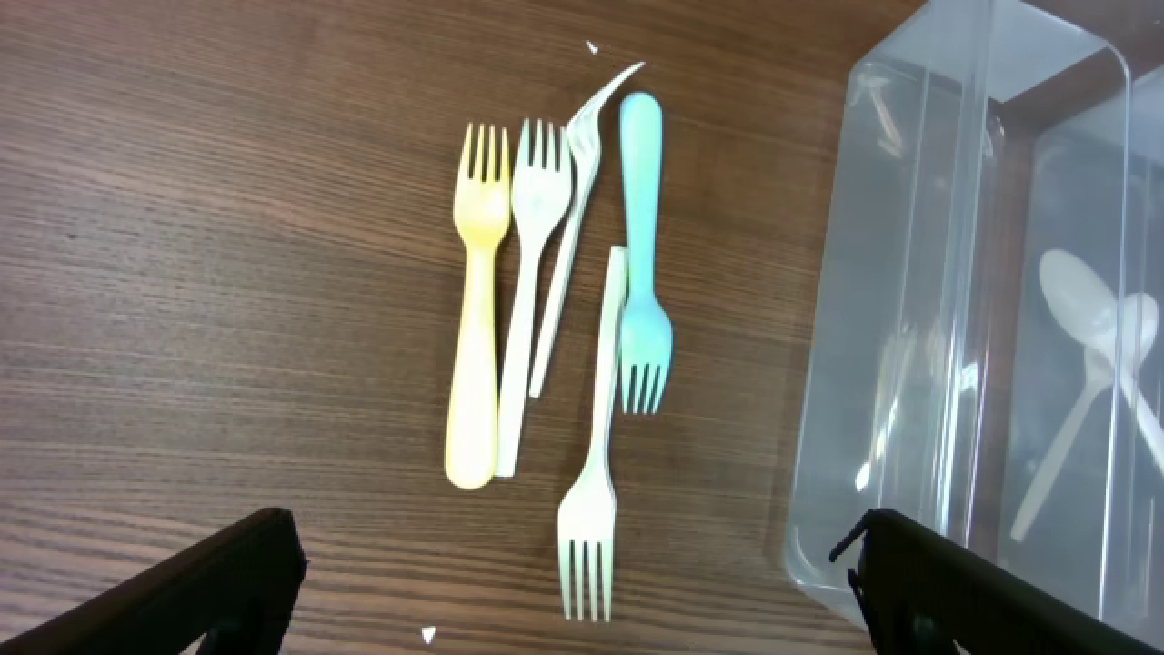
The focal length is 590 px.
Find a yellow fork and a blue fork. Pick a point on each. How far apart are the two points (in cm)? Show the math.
Yellow fork: at (482, 184), depth ~ 26.9 cm
Blue fork: at (648, 337), depth ~ 27.4 cm
Gap across the image ~ 10.3 cm
Depth gap = 27.4 - 26.9 = 0.5 cm
Distance = sqrt(gap across the image**2 + depth gap**2) = sqrt(10.3**2 + 0.5**2) = 10.3 cm
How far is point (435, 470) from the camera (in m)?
0.253
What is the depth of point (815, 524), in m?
0.295
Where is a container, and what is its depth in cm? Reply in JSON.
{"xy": [1001, 155], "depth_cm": 35.7}
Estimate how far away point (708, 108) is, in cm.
31.0
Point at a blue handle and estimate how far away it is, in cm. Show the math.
Pixel: (641, 126)
Opposite edges: (641, 93), (641, 293)
Size in pixels = 293 - 93 = 200 px
Physical size ~ 10.1 cm
Depth = focal length * physical size / size in pixels = 590 * 10.1 / 200 = 29.8 cm
